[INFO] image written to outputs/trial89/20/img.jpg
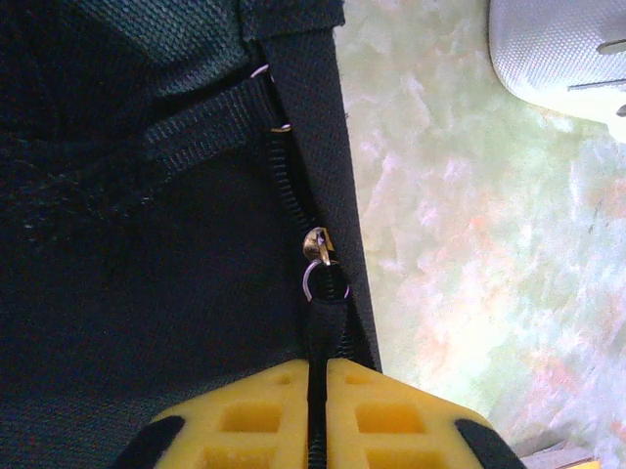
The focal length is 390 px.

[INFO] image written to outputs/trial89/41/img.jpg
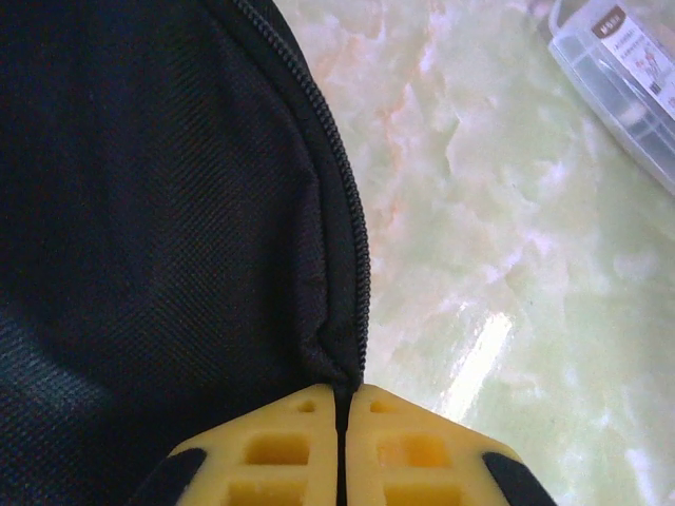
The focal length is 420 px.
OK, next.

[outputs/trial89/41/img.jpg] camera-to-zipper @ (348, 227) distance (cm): 10.9
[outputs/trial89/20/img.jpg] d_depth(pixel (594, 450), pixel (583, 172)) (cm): 8.8
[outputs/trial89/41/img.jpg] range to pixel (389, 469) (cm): 6.1
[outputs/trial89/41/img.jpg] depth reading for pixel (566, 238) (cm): 18.6
